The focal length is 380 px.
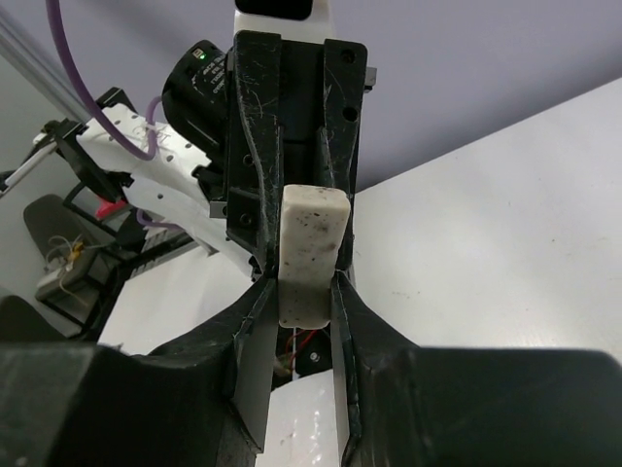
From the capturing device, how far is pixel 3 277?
209.7cm

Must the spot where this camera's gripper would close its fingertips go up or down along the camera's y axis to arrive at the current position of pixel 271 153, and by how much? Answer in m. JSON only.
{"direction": "up", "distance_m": 0.052}

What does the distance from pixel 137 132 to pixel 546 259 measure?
1.588 feet

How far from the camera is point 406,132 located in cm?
71.1

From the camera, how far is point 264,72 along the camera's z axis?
17.8cm

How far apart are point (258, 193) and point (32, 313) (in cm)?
199.9

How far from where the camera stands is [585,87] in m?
0.660

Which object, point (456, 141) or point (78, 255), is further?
point (78, 255)

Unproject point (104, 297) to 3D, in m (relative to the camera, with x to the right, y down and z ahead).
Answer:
(-1.458, 0.451, 2.565)

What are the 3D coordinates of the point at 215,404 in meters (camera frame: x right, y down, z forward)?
(-0.017, 0.028, 0.061)

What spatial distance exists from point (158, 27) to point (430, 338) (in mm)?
597

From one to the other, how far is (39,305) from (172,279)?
1946 millimetres

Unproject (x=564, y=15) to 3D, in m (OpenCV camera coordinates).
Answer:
(0.383, -0.337, 0.590)

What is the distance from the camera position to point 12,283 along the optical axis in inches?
83.86

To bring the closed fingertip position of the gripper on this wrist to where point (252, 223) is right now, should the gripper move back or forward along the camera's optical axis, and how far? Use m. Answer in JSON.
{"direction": "forward", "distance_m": 0.041}

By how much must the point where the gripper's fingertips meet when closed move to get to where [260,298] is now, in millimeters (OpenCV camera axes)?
(-11, 0, -39)

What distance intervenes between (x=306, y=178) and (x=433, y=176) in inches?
21.01

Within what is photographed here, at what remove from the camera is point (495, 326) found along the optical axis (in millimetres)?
431

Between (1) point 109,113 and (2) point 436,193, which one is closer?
(1) point 109,113

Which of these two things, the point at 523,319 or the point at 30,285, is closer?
the point at 523,319

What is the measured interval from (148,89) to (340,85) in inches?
22.70

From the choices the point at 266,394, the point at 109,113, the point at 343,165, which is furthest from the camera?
the point at 109,113

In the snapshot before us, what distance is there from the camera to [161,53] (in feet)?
1.992

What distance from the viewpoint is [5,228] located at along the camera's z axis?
216.7 centimetres

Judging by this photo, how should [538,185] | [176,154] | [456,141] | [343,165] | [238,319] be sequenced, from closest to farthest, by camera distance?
[238,319] < [343,165] < [176,154] < [538,185] < [456,141]

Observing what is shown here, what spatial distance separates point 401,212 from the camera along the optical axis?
2.094 ft

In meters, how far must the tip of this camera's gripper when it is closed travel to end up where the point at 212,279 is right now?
0.662
